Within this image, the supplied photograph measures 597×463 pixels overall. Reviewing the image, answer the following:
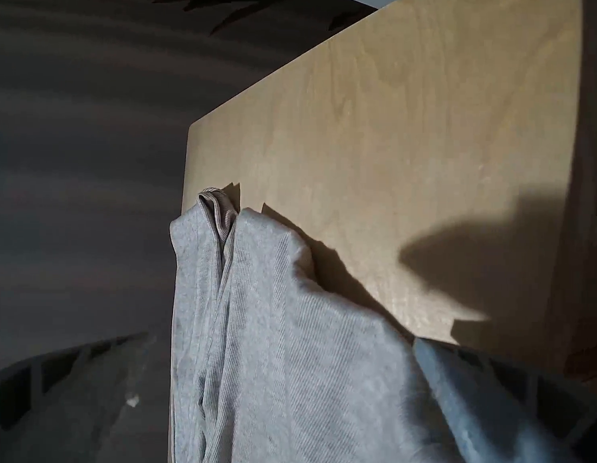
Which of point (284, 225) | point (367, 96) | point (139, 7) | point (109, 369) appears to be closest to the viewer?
point (109, 369)

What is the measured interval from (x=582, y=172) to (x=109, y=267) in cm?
112.6

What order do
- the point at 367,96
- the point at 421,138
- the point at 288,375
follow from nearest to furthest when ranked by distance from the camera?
1. the point at 421,138
2. the point at 367,96
3. the point at 288,375

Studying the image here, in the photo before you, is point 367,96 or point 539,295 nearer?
point 539,295

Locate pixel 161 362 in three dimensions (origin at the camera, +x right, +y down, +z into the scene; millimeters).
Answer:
(-415, 403, 1150)

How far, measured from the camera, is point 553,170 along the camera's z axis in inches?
3.90

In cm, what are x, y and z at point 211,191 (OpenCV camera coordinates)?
(-8.1, -3.7, 35.9)

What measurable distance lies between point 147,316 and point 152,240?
22.6 cm

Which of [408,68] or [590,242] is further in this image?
[408,68]

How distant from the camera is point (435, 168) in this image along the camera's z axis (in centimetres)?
13.9

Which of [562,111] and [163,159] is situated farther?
[163,159]

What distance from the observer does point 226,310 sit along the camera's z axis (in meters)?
0.30

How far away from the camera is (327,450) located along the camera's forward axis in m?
0.17

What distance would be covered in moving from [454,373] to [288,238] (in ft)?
0.48

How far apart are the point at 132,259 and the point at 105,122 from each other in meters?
0.38

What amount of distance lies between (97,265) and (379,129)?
1.05m

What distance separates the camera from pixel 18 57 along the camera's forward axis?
88.9cm

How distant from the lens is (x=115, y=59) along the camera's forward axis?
3.245 feet

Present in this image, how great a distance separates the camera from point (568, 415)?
67mm

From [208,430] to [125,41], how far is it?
1.04 m

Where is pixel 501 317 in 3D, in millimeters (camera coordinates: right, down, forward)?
(60, 25, 111)

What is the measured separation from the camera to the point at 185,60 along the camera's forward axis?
3.487 feet

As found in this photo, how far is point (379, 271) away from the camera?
164 millimetres
